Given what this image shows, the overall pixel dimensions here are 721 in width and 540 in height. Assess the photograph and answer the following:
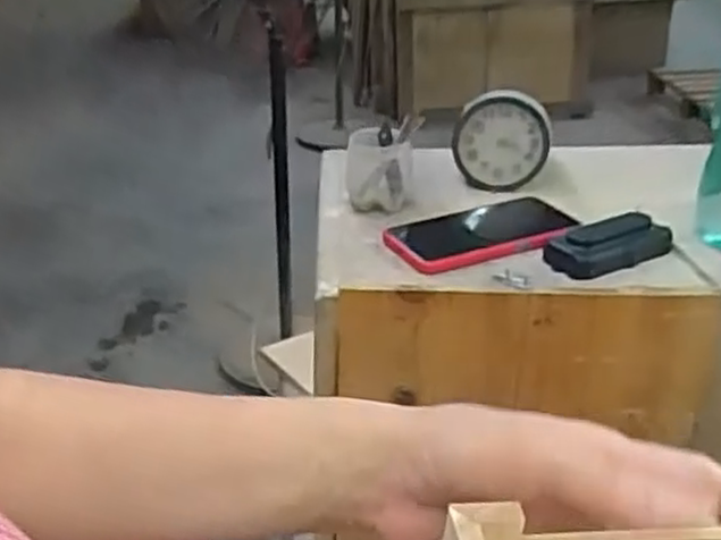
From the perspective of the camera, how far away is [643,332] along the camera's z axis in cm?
66.1

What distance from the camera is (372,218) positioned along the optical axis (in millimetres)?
795

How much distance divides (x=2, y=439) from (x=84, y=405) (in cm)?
4.3

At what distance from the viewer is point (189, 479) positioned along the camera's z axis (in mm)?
369

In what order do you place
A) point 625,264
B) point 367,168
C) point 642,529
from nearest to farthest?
point 642,529 → point 625,264 → point 367,168

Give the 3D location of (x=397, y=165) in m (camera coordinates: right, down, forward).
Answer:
(0.034, -0.097, 0.776)

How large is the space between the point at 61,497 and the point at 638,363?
461 mm

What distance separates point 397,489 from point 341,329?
333 mm

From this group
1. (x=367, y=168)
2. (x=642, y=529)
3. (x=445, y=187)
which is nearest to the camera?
(x=642, y=529)

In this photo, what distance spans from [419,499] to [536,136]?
554 mm

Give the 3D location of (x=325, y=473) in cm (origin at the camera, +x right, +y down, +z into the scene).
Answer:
(-1.5, 8.6, 35.4)

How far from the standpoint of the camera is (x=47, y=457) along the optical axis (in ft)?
1.244

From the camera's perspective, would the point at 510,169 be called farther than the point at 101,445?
Yes

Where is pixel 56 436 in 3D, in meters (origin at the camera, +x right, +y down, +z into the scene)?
(-0.142, 0.078, 0.379)

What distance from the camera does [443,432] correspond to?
34.5 cm

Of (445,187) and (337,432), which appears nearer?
(337,432)

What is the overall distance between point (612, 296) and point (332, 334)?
0.217 meters

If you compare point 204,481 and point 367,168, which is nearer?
point 204,481

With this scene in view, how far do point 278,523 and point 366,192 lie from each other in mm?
471

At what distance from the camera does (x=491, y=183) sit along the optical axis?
2.821ft

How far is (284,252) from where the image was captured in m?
2.396

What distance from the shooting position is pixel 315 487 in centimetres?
35.8

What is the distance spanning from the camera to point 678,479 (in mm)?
347
